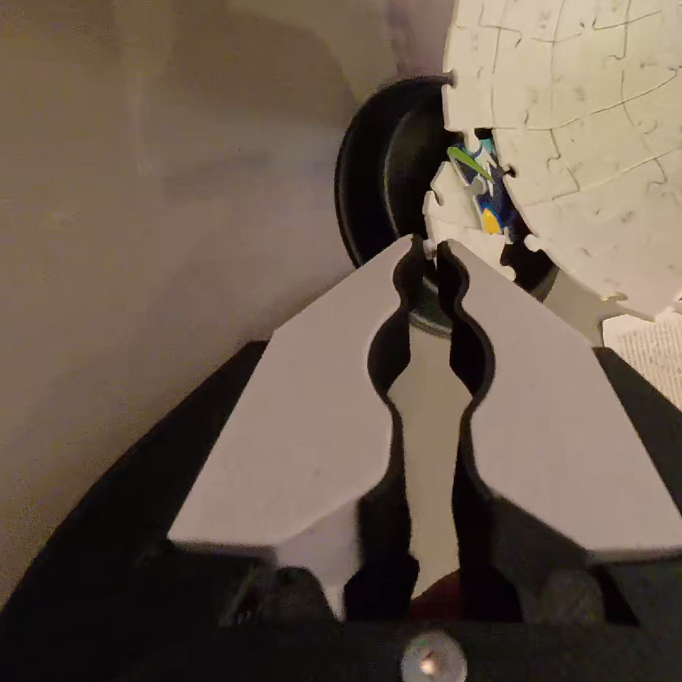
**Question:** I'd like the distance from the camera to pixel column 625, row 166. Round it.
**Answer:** 17cm

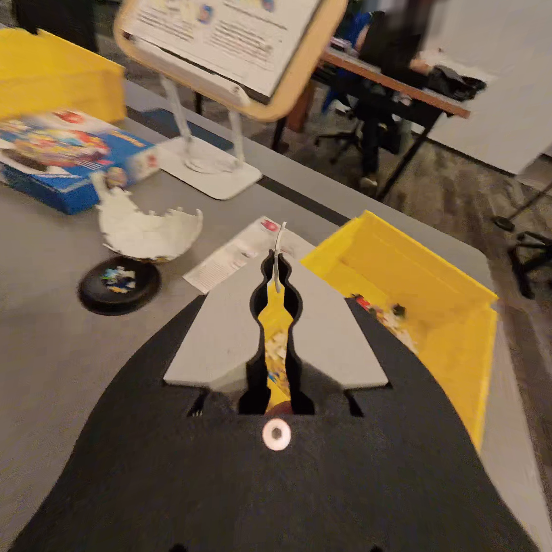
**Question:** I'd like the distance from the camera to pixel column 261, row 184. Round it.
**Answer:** 53cm

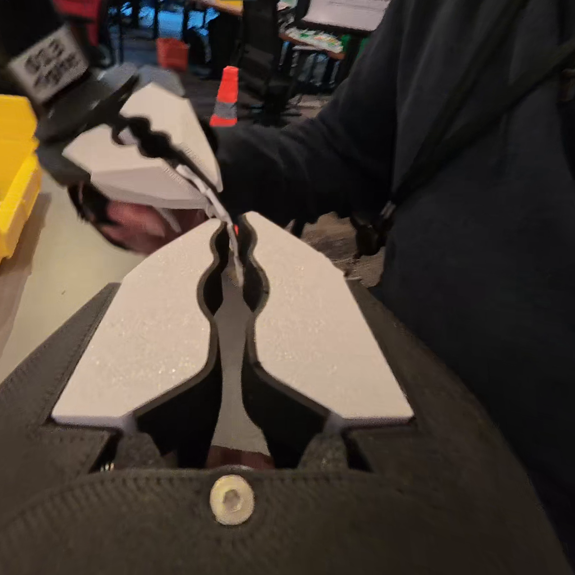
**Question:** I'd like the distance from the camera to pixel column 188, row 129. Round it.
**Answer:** 15cm

